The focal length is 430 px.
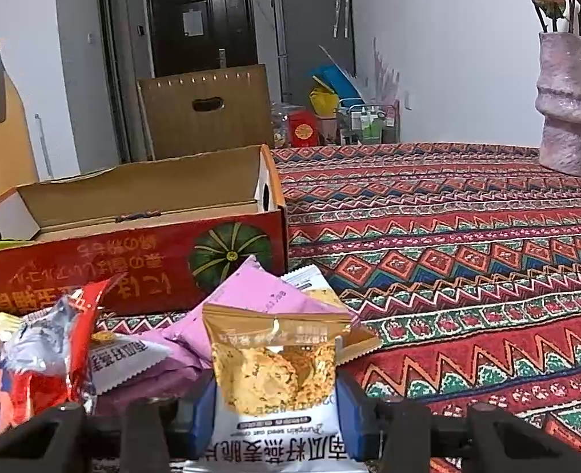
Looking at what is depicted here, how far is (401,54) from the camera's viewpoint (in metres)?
1.881

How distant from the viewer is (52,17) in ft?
7.370

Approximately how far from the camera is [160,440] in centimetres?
7.1

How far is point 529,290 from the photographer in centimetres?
29.4

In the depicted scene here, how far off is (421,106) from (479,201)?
1395 millimetres

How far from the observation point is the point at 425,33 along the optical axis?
1.541m

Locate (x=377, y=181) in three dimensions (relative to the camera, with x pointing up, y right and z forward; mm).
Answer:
(75, 118, 568)

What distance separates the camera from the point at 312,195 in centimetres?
52.6

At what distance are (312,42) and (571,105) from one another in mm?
2647

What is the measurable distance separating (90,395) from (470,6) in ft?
4.651

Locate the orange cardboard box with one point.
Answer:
[116,278]

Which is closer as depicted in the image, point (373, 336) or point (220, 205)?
point (373, 336)

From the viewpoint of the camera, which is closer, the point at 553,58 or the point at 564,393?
the point at 564,393

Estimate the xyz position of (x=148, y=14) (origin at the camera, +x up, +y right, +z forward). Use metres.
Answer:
(2.589, -1.585, 4.227)

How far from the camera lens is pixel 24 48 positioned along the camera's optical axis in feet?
7.530

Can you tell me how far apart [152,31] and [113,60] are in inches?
47.87

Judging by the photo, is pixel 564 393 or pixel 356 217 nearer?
pixel 564 393

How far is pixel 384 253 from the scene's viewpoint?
368mm

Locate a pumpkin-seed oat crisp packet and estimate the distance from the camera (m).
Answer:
[276,381], 0.121 m
